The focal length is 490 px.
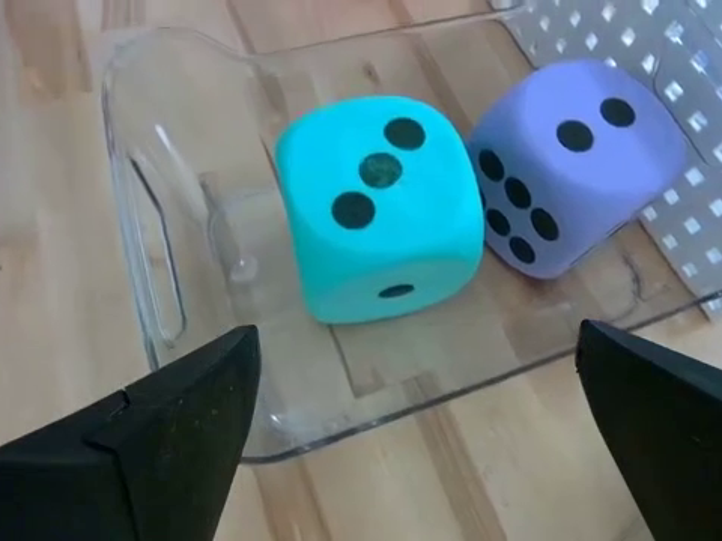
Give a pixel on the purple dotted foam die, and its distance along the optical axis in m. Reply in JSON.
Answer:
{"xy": [576, 166], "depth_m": 0.207}

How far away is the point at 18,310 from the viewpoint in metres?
0.257

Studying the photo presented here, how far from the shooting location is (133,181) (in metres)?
0.290

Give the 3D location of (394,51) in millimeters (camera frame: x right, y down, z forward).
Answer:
(24, -151, 338)

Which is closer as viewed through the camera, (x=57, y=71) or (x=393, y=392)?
(x=393, y=392)

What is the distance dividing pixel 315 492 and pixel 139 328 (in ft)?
0.396

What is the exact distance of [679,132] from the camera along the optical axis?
0.722 feet

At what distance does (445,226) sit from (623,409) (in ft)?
0.382

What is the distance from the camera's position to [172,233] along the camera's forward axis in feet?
0.910

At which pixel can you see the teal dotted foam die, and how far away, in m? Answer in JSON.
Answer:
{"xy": [379, 211], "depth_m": 0.194}

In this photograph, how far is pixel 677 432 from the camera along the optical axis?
2.94 inches

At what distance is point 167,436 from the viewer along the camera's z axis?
0.232 feet

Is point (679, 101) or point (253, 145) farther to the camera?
point (253, 145)

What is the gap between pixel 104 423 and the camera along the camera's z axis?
66 millimetres

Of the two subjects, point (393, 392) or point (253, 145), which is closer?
point (393, 392)

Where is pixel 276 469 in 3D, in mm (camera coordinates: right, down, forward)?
(-40, 94, 234)

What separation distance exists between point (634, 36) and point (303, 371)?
247 mm

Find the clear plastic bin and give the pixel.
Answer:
[176, 301]

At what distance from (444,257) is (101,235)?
19.2cm

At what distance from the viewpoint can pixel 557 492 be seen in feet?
0.768
